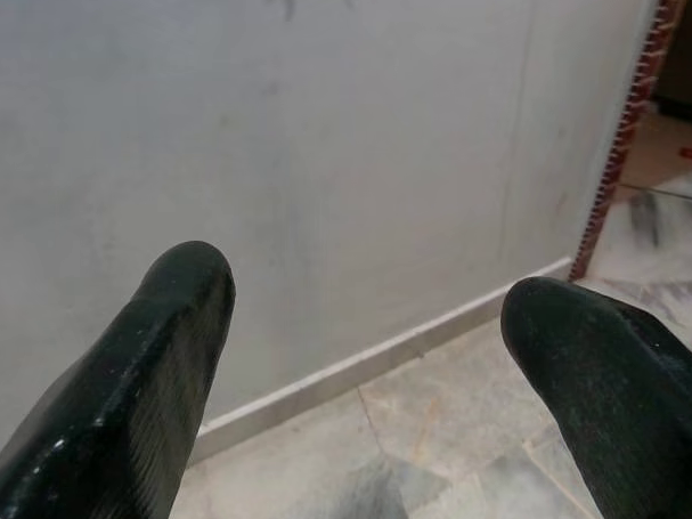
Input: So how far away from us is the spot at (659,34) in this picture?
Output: 36.9 in
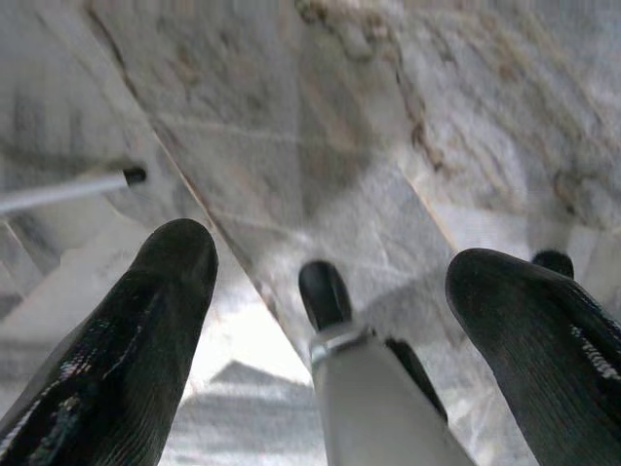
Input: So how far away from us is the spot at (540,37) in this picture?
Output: 25.2 in
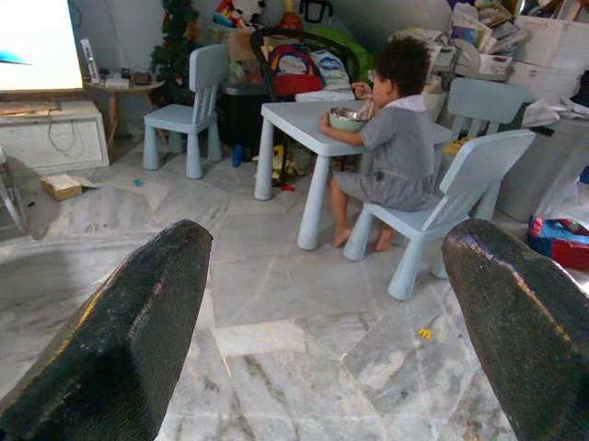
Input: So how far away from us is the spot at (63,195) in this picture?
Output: 59.9 in
